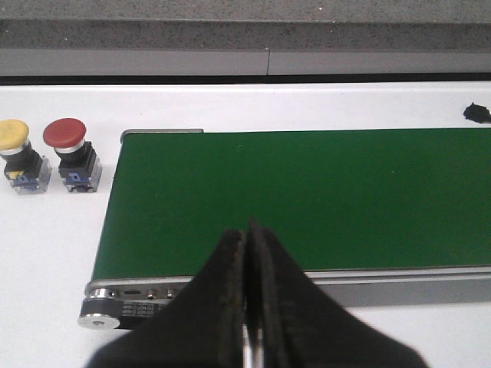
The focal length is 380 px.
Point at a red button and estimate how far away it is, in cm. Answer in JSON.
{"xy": [64, 133], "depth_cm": 35.4}
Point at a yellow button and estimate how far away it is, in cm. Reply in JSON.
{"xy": [14, 130], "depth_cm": 35.4}
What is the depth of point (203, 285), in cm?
7.8
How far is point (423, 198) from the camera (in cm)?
32.8
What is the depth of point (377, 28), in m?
0.477
